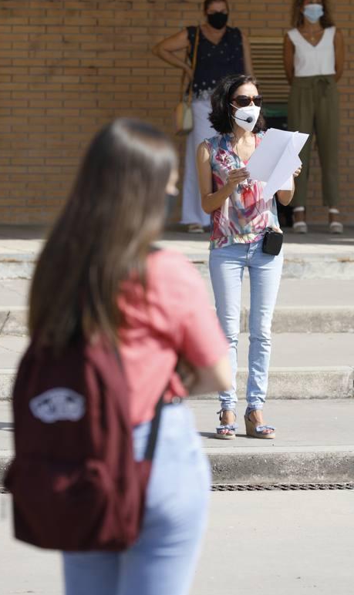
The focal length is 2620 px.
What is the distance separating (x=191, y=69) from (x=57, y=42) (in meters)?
2.81

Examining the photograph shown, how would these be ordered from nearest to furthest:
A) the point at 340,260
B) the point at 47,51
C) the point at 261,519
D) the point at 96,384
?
the point at 96,384 → the point at 261,519 → the point at 340,260 → the point at 47,51

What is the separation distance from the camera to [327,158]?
2612cm

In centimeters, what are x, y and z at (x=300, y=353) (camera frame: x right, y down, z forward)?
(87, 39, 1844)

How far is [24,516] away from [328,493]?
785 centimetres

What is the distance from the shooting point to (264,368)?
14304 millimetres

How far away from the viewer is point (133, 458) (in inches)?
219

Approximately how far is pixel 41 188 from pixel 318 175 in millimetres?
3004

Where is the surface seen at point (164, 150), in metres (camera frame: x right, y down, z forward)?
(-0.03, -0.32, 5.78)

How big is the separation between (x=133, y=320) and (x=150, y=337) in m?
0.10

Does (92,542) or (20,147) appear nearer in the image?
(92,542)

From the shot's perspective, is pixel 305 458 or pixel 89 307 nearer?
pixel 89 307

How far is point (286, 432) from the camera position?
14.9 m

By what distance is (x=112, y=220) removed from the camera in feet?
18.5

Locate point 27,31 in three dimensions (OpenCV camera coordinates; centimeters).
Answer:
(-156, -277, 2730)

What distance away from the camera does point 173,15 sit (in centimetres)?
2726

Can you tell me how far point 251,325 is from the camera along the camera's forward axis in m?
14.3

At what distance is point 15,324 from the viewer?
62.9 feet

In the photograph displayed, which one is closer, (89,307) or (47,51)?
(89,307)

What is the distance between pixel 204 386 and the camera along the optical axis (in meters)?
6.13

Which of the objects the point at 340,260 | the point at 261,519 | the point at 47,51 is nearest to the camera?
the point at 261,519

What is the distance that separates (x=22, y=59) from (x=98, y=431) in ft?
72.8

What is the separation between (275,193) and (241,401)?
9.77 feet
